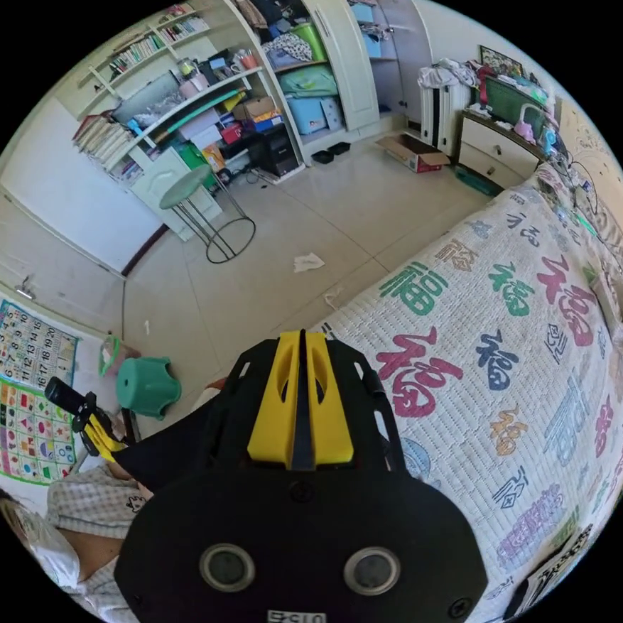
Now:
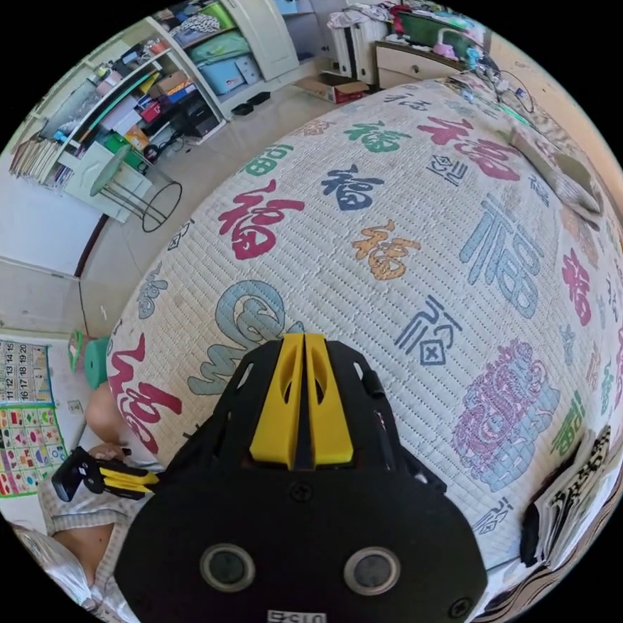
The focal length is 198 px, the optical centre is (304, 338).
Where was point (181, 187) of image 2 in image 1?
[255, 226]
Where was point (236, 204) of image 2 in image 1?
[397, 345]
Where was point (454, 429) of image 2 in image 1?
[501, 541]
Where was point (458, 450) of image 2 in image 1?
[498, 552]
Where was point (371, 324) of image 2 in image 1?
[484, 485]
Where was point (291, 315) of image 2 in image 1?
[435, 476]
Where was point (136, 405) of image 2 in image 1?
hidden
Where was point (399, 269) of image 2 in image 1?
[512, 448]
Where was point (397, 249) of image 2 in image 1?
[515, 431]
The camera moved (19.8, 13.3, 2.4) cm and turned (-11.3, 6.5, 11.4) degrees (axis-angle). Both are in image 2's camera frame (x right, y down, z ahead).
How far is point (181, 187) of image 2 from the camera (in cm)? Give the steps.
Match in image 1: (255, 226)
Lens distortion: too large to triangulate
Estimated depth ≈ 91.6 cm
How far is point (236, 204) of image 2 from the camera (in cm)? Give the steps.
Match in image 1: (397, 345)
Lens distortion: too large to triangulate
Estimated depth ≈ 24.8 cm
